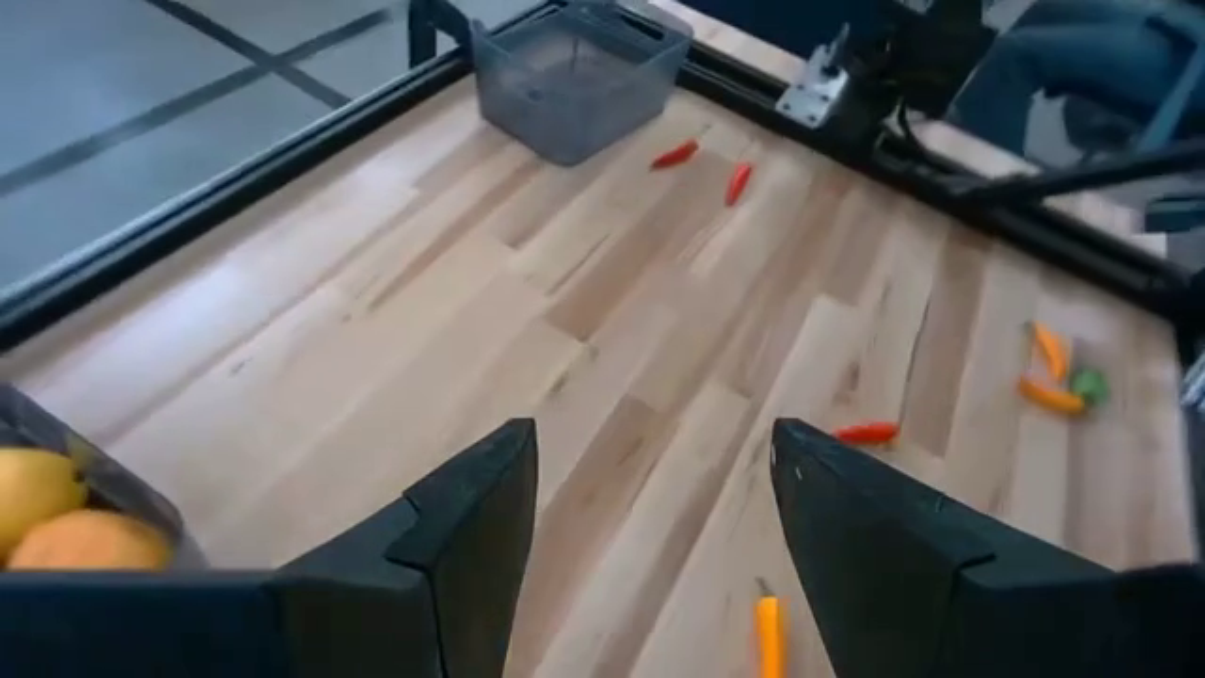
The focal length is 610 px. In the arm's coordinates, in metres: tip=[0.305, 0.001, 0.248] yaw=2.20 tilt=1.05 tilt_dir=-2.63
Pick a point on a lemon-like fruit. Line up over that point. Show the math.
Lemon-like fruit: at (44, 490)
Spot straight below the gripper: below the image
Error right in the image ≈ -0.240 m
Error up in the image ≈ 0.073 m
Image right, in the arm's axes = (cos(yaw), sin(yaw)) = (cos(2.20), sin(2.20)) = (-0.589, 0.808)
Image up, in the arm's axes = (-sin(yaw), cos(yaw)) = (-0.808, -0.589)
Move = error right × image right + error up × image up = -0.240 × (-0.589, 0.808) + 0.073 × (-0.808, -0.589) = (0.082, -0.237) m
Target = tip + move = (0.305, 0.001) + (0.082, -0.237) = (0.387, -0.236) m
Distance to move = √(0.082² + (-0.237)²) = 0.251 m
Already lined up (within 0.02 m)? 0.251 ≥ 0.02, so no
